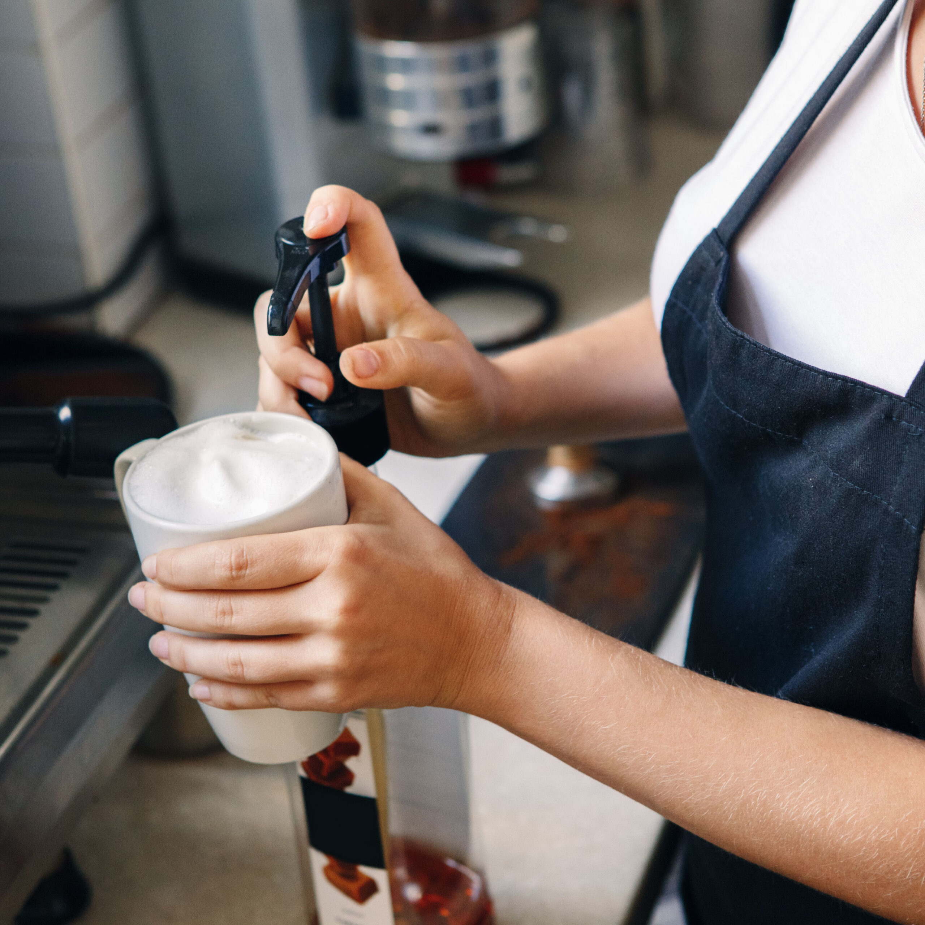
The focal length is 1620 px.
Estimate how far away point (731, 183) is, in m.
0.81
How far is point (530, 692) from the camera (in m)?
0.69
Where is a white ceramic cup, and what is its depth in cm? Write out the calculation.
Position in the image: (298, 514)
Endpoints: (228, 414), (276, 761)
Size in pixels = √((276 - 228)² + (761 - 414)²) = 350 px
True size ≈ 14.5 cm
Distance from the camera = focal length × true size / size in pixels = 1620 × 14.5 / 350 = 67.1 cm
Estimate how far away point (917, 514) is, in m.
0.67
